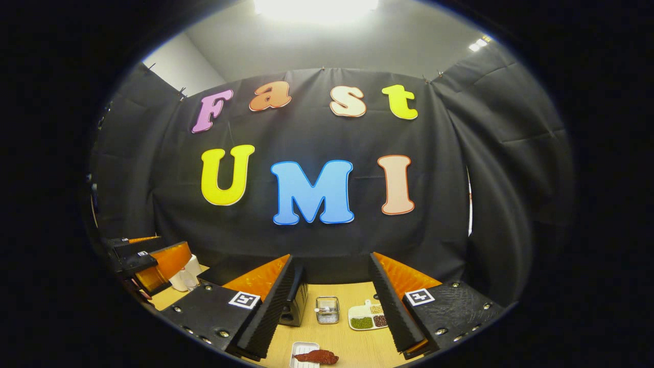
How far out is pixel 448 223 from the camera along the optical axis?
23.44 inches

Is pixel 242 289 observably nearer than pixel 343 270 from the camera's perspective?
Yes

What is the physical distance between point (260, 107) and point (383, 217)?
0.811m

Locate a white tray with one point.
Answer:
(301,349)

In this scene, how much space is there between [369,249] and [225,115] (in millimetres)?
1032

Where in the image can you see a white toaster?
(186,275)

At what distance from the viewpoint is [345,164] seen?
0.653 metres

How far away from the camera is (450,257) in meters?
0.573

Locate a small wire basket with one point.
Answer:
(327, 309)

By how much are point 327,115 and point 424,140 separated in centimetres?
46.8

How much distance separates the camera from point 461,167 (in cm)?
58.2

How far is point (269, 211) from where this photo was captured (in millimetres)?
647

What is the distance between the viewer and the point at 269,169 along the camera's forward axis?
65.3 centimetres

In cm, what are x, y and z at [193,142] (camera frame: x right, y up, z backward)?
(-73.5, 28.1, -63.2)

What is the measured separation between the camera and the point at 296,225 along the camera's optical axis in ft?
2.117

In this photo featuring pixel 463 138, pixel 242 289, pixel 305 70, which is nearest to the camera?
pixel 242 289

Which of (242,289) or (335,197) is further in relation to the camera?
(335,197)

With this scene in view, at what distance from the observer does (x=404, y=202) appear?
25.17 inches

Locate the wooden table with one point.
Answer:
[352,345]

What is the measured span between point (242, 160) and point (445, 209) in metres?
0.957

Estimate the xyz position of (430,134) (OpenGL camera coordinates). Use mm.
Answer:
(491, 289, -638)
